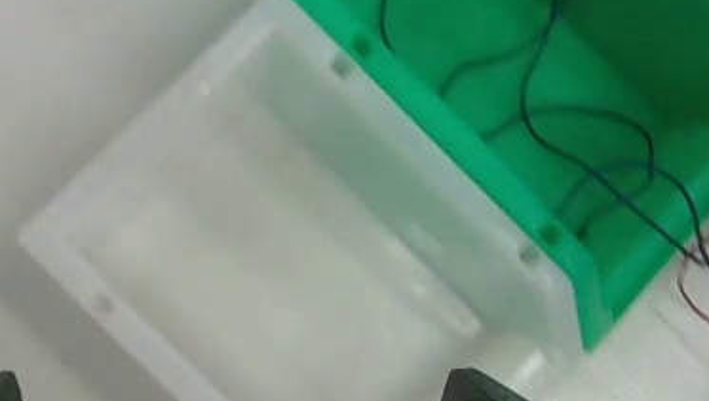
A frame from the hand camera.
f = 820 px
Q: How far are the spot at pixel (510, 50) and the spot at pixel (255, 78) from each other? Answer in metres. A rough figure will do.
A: 0.13 m.
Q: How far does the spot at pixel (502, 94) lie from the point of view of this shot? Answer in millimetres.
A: 372 mm.
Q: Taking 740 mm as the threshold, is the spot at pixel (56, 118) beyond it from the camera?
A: No.
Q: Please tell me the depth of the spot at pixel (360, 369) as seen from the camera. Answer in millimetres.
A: 344 mm.
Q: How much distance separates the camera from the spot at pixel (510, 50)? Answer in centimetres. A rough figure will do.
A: 38 cm.
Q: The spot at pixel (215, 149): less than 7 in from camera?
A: No.
